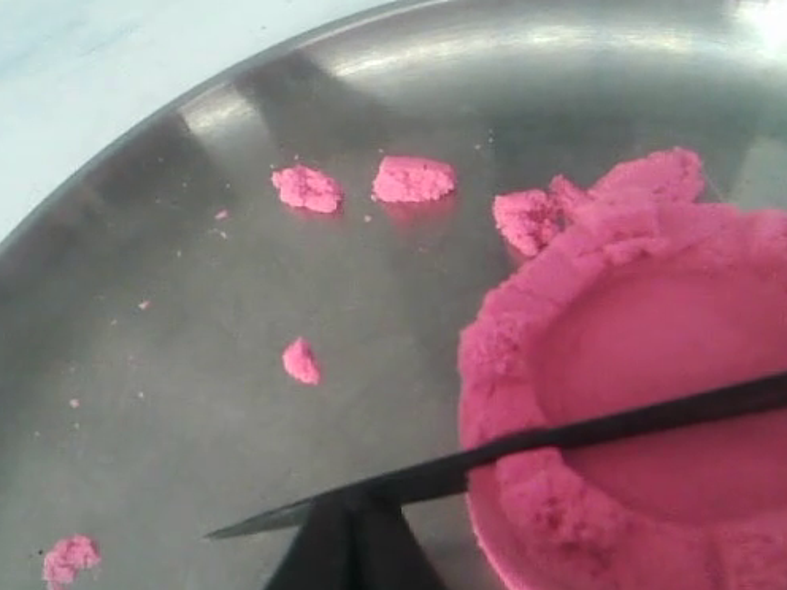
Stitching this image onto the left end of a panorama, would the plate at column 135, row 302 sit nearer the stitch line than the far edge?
No

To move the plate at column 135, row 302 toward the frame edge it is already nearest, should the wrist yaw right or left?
Right

